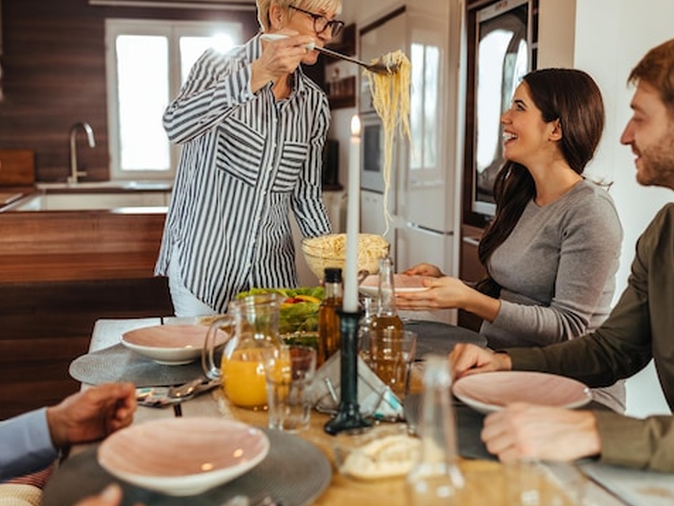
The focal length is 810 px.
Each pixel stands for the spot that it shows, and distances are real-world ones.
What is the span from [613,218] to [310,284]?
3944 mm

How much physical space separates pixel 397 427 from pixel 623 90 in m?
2.28

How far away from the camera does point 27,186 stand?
6.71 metres

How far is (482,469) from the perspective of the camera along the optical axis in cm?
113

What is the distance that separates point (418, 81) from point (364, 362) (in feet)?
12.3

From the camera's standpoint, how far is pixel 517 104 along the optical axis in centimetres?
229

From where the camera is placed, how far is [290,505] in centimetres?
100

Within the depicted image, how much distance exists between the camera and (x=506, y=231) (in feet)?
7.78

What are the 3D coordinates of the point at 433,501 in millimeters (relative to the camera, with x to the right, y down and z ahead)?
(100, 256, 844)

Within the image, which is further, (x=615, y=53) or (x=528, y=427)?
(x=615, y=53)

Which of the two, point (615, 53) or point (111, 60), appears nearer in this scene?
point (615, 53)

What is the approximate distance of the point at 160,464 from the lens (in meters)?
1.08

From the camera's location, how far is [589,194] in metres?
2.10

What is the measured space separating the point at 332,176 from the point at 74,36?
257 cm

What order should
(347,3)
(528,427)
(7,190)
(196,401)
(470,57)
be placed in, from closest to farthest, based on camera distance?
(528,427), (196,401), (470,57), (7,190), (347,3)

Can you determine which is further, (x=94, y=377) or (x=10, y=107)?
(x=10, y=107)

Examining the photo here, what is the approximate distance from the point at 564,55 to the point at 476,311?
1.57 meters

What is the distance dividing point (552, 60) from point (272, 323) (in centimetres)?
224

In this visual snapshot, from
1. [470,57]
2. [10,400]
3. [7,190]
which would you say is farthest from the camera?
[7,190]

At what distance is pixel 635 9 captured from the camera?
3061 millimetres

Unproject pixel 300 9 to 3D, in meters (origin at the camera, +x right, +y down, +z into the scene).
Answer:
(-0.10, -0.68, 2.29)

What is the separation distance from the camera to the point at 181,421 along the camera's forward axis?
1171mm

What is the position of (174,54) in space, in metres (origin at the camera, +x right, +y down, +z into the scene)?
(-1.47, -1.80, 7.40)
